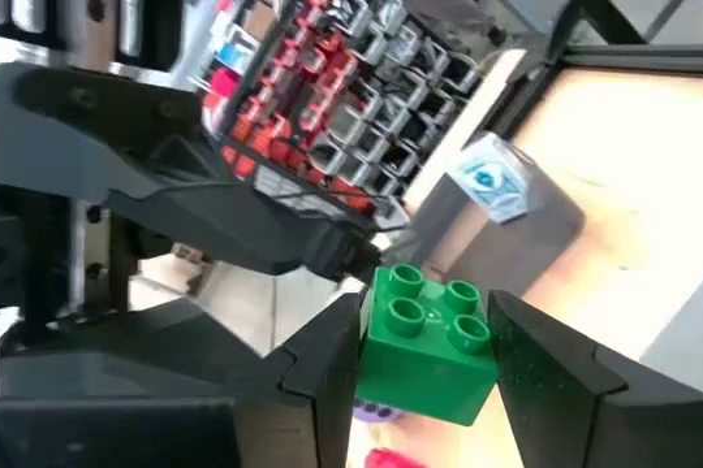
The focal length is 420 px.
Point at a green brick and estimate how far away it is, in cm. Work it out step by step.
Pixel: (425, 338)
Edge pixels: (367, 329), (494, 359)
Size in the image = sqrt((494 - 367)^2 + (359 - 329)^2) = 130 px
Real size ≈ 2.9 cm
Depth = focal length * real size / size in the image = 420 * 2.9 / 130 = 9.4 cm
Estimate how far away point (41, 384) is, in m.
0.12
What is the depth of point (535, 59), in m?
0.55
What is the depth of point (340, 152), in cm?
216.7
